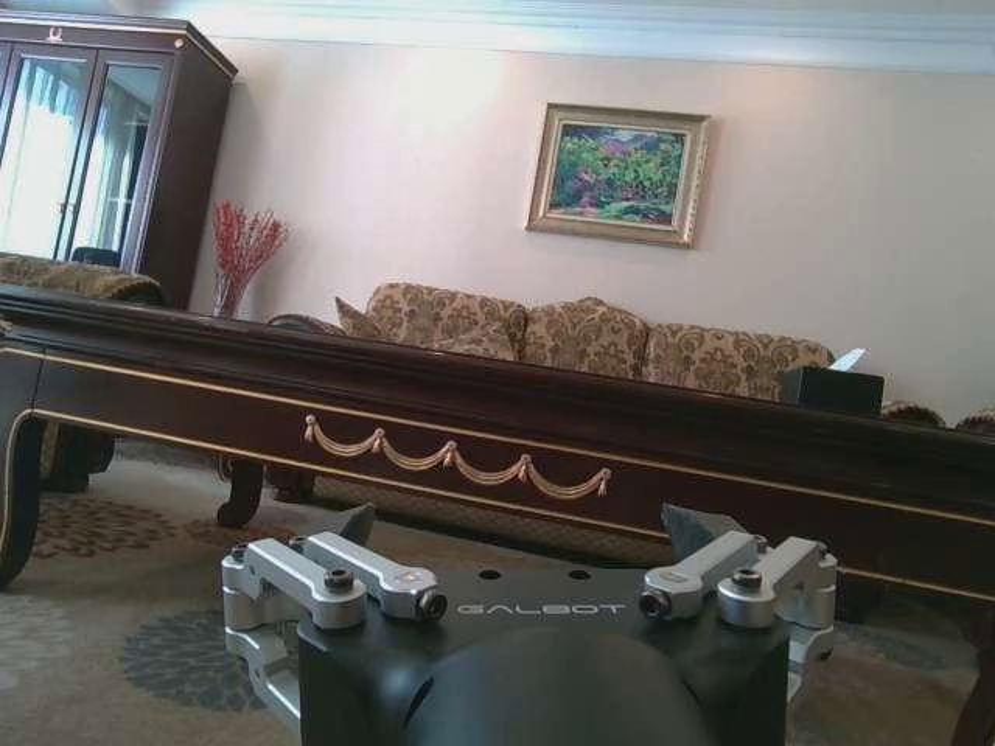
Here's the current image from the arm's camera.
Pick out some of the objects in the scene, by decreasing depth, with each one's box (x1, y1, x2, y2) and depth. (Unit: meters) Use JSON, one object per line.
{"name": "red decorative branch", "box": [213, 200, 289, 317], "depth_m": 3.160}
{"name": "dark wooden cabinet", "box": [0, 11, 236, 308], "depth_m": 3.127}
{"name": "gold framed painting", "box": [527, 104, 709, 247], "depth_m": 2.979}
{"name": "patterned cushion", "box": [367, 283, 527, 354], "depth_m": 2.776}
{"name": "patterned cushion", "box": [522, 297, 647, 378], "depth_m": 2.650}
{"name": "patterned fabric sofa", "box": [271, 283, 833, 401], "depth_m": 2.650}
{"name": "patterned cushion", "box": [432, 325, 518, 361], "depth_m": 2.591}
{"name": "patterned cushion", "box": [642, 323, 833, 401], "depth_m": 2.502}
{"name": "patterned cushion", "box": [336, 297, 387, 340], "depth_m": 2.345}
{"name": "patterned fabric sofa", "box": [0, 253, 165, 493], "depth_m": 1.725}
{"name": "patterned cushion", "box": [956, 407, 995, 437], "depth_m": 1.605}
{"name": "black tissue box", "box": [780, 367, 885, 417], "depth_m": 0.962}
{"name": "beige floral carpet", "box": [0, 457, 975, 746], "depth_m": 0.936}

